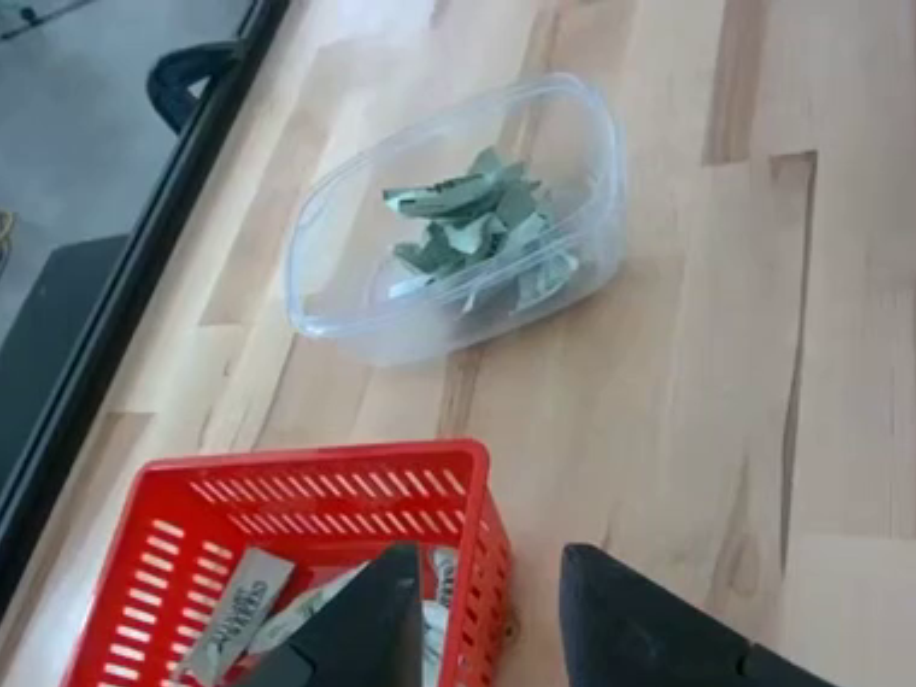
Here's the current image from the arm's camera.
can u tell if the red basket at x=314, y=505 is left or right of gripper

Left.

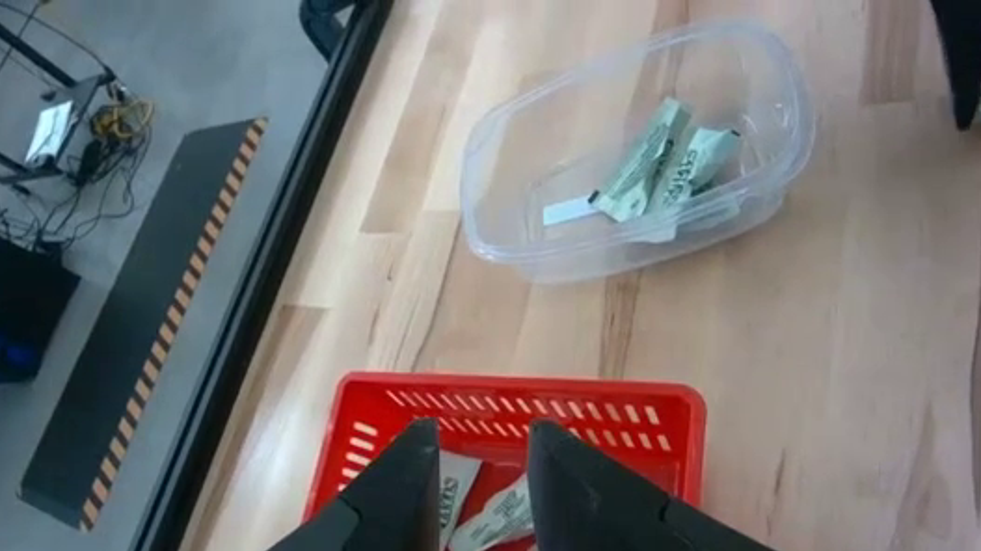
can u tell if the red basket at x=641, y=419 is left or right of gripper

Right.

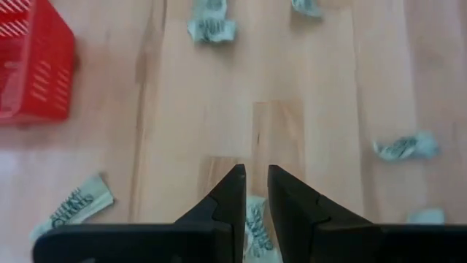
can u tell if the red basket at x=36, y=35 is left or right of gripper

Left.

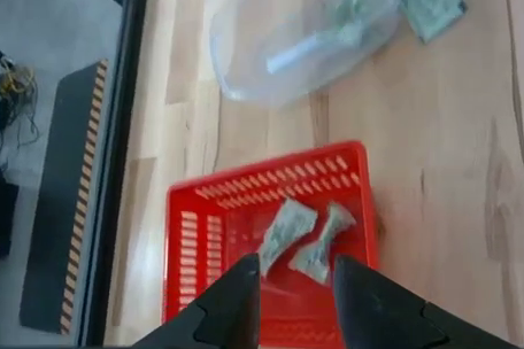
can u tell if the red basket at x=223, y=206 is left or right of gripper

Left.

